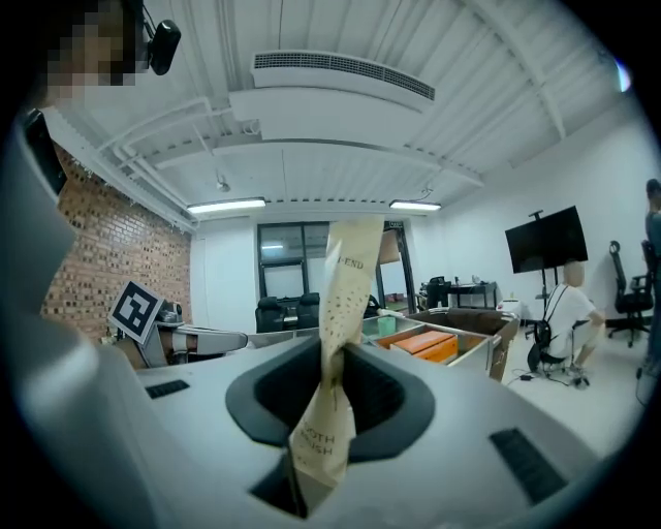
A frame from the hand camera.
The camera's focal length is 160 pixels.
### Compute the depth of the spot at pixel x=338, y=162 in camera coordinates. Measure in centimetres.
198.5cm.

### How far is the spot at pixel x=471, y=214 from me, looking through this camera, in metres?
2.489m.

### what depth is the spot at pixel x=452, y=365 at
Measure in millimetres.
199mm.

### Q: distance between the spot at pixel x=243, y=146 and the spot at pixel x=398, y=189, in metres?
2.696m.

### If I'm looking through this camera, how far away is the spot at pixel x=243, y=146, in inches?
49.0in.

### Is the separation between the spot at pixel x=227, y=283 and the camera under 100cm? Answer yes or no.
No.

